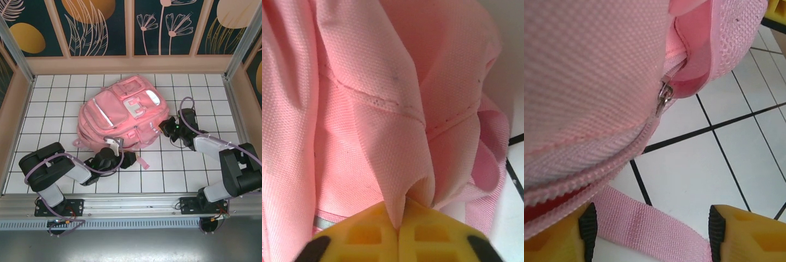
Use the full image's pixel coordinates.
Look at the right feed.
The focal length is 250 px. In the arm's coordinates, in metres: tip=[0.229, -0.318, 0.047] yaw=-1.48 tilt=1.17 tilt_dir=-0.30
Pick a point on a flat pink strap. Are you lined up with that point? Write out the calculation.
Flat pink strap: pixel (637, 221)
Going straight down, the gripper lands at: (599, 229)
Error right in the picture ≈ 0.022 m
Error up in the picture ≈ 0.007 m
Picture right, in the arm's axes = (cos(yaw), sin(yaw)) = (cos(-1.48), sin(-1.48)) = (0.091, -0.996)
Picture up, in the arm's axes = (-sin(yaw), cos(yaw)) = (0.996, 0.091)
Move = error right · picture right + error up · picture up = 0.022 · (0.091, -0.996) + 0.007 · (0.996, 0.091) = (0.009, -0.021) m
New position = tip + move = (0.229, -0.318) + (0.009, -0.021) = (0.238, -0.339) m
Length of the move = √(0.009² + (-0.021)²) = 0.023 m
Lined up (within 0.02 m)? 0.023 ≥ 0.02, so no
